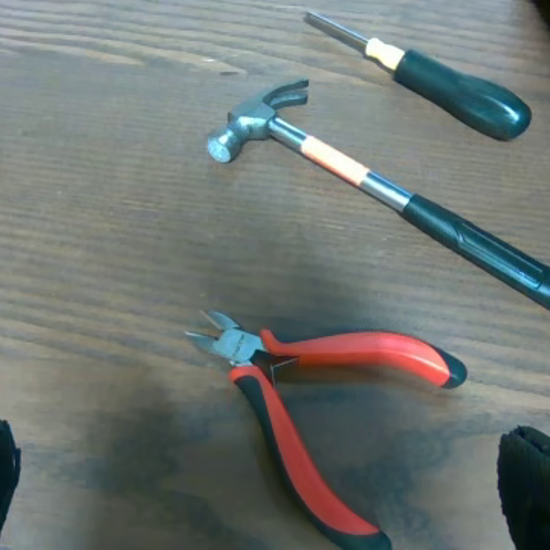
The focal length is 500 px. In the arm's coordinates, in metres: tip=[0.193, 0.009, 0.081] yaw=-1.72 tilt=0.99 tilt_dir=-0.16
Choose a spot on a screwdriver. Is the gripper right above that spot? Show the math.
Screwdriver: pixel (482, 104)
Spot straight below the gripper: (251, 505)
Offset right in the picture: about 0.116 m
Offset up in the picture: about 0.190 m
Picture right, in the arm's axes = (cos(yaw), sin(yaw)) = (cos(-1.72), sin(-1.72)) = (-0.149, -0.989)
Picture up, in the arm's axes = (-sin(yaw), cos(yaw)) = (0.989, -0.149)
Move = offset right * picture right + offset up * picture up = 0.116 * (-0.149, -0.989) + 0.190 * (0.989, -0.149) = (0.171, -0.143) m
Target = tip + move = (0.193, 0.009) + (0.171, -0.143) = (0.364, -0.134) m
Distance to move = sqrt(0.171^2 + (-0.143)^2) = 0.223 m
Lined up (within 0.02 m)? 0.223 >= 0.02, so no
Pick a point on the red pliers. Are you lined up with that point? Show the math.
Red pliers: pixel (258, 353)
Spot straight below the gripper: (251, 505)
Offset right in the picture: about 0.002 m
Offset up in the picture: about 0.053 m
Picture right, in the arm's axes = (cos(yaw), sin(yaw)) = (cos(-1.72), sin(-1.72)) = (-0.149, -0.989)
Picture up, in the arm's axes = (-sin(yaw), cos(yaw)) = (0.989, -0.149)
Move = offset right * picture right + offset up * picture up = 0.002 * (-0.149, -0.989) + 0.053 * (0.989, -0.149) = (0.052, -0.010) m
Target = tip + move = (0.193, 0.009) + (0.052, -0.010) = (0.245, -0.001) m
Distance to move = sqrt(0.052^2 + (-0.010)^2) = 0.053 m
Lined up (within 0.02 m)? 0.053 >= 0.02, so no
